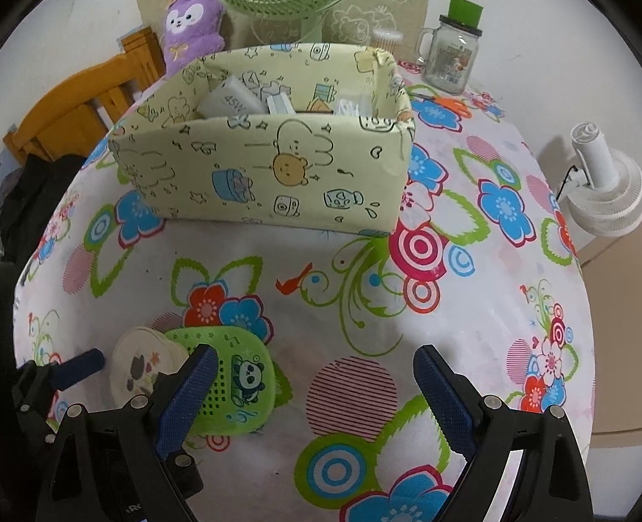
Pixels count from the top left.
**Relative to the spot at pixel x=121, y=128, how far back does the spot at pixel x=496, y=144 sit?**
~5.8 inches.

